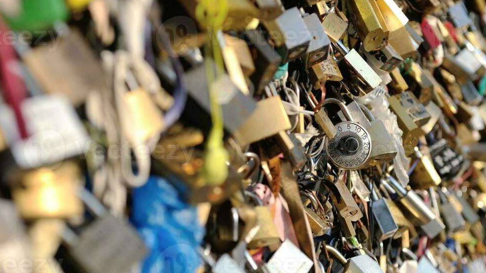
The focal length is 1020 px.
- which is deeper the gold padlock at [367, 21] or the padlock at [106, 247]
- the gold padlock
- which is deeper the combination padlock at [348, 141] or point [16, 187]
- the combination padlock at [348, 141]
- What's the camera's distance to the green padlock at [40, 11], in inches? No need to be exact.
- 29 in
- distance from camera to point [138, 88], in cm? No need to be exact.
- 80 cm
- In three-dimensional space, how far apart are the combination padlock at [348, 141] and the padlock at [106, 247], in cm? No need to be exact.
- 40 cm
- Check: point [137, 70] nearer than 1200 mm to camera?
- yes
